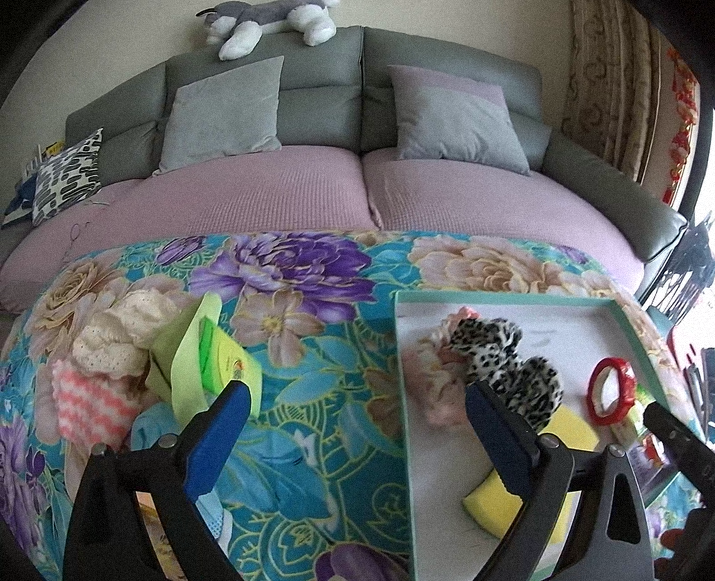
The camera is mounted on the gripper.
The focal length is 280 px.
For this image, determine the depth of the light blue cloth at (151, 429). Approximately 10.7 cm.
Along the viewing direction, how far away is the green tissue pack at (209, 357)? Somewhere near 14.2 cm.
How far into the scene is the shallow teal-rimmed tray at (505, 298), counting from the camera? The depth is 22.6 cm.
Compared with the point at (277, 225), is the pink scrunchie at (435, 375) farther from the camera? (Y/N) N.
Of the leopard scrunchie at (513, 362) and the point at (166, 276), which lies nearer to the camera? The leopard scrunchie at (513, 362) is closest.
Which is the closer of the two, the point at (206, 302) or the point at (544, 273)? the point at (206, 302)
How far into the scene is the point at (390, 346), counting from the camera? It's roughly 22.1 cm from the lens.
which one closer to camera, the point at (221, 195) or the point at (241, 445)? I'd say the point at (241, 445).
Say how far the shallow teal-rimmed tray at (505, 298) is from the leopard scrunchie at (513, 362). I get 8.9 cm.
